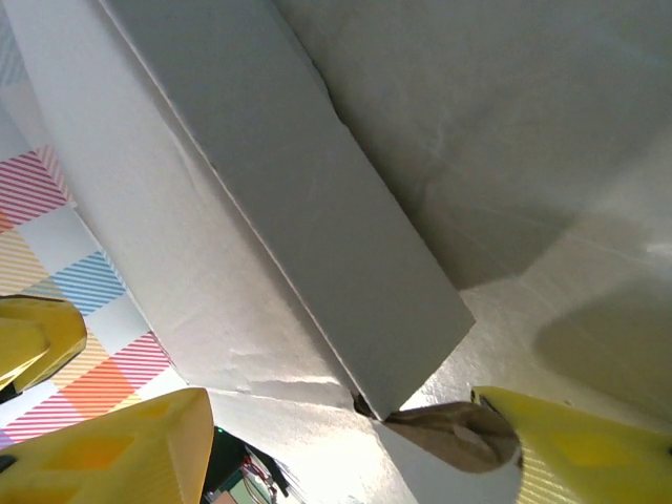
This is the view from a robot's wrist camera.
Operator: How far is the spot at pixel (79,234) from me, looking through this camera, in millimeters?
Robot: ~657 mm
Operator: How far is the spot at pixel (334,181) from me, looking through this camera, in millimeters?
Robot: ~72 mm
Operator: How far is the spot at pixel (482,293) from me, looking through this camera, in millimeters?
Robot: ~81 mm
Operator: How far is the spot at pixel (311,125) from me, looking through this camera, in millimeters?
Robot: ~71 mm
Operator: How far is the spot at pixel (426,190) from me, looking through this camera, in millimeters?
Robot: ~77 mm
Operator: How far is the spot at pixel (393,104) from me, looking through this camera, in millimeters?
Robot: ~72 mm
